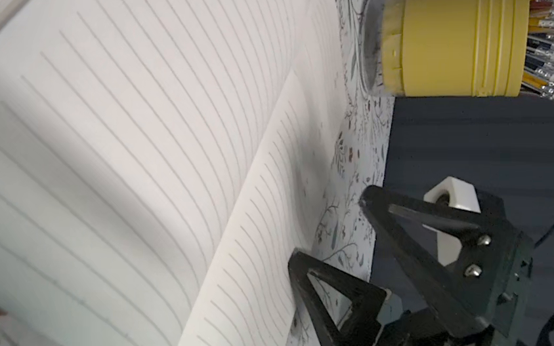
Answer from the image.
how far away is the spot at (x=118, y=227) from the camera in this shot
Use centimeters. 13.0
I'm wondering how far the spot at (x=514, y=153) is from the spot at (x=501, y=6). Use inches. 13.8
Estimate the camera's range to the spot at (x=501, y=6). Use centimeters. 44.1
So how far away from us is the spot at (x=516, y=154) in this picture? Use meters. 0.729
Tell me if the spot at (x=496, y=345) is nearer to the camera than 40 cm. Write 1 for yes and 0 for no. 1
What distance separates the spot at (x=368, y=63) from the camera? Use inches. 20.6
